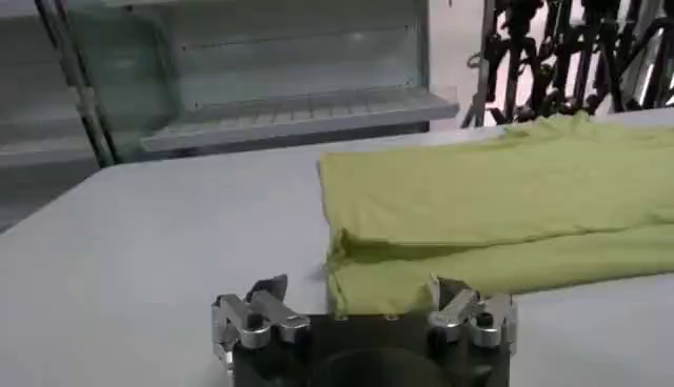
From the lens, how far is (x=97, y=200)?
42.5 cm

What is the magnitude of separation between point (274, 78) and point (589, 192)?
114.2 centimetres

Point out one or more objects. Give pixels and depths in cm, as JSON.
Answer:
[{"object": "T-shirt", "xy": [495, 211], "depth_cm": 31.9}]

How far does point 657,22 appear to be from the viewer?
1.160 m

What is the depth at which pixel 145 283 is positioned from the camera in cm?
26.6

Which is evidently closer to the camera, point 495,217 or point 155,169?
point 495,217

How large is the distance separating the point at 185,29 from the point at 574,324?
1.359 metres

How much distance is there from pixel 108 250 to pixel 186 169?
21.1 centimetres

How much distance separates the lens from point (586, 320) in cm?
19.9

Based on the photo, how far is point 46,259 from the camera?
1.017 feet

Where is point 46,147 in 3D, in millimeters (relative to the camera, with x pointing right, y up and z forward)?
(-815, 140, 964)

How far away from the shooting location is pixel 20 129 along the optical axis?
1182 millimetres

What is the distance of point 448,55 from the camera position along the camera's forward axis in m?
1.311

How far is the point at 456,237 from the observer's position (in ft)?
0.940

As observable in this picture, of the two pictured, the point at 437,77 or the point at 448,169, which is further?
the point at 437,77

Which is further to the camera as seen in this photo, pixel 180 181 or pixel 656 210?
pixel 180 181

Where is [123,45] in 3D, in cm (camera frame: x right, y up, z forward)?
(-60.2, 42.7, 96.7)

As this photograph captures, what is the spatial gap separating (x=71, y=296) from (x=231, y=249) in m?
0.119
